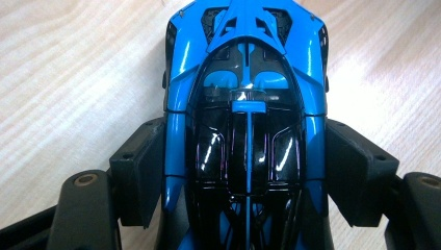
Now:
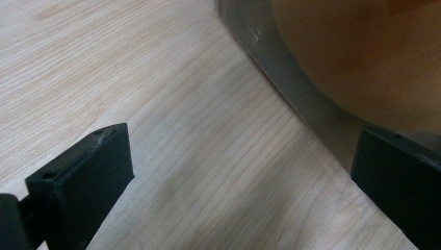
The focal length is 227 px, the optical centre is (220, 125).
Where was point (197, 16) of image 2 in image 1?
out of view
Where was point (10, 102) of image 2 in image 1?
out of view
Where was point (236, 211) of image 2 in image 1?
out of view
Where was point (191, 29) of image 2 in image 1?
out of view
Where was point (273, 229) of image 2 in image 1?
out of view
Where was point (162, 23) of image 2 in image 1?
out of view
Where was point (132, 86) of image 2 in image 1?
out of view
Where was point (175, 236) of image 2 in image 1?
out of view
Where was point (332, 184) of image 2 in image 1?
out of view
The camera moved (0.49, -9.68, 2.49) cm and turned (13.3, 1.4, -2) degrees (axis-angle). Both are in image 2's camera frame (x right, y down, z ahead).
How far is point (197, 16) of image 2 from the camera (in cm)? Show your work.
Match in image 1: out of view, so can't triangulate
Depth ~ 16.8 cm
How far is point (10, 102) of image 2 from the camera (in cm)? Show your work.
Match in image 1: out of view, so can't triangulate
Depth ~ 13.4 cm
